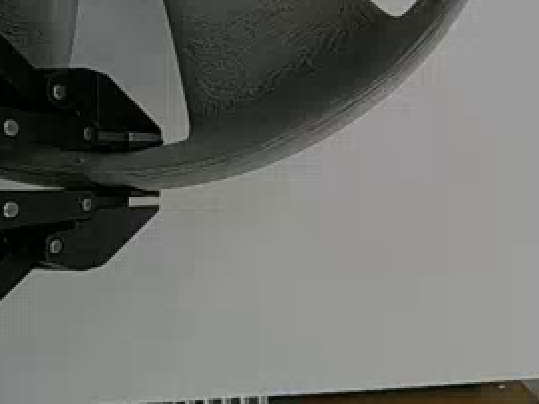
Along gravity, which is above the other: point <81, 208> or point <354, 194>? point <81, 208>
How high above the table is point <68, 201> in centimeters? 13.3 cm
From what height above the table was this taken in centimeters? 25.1 cm
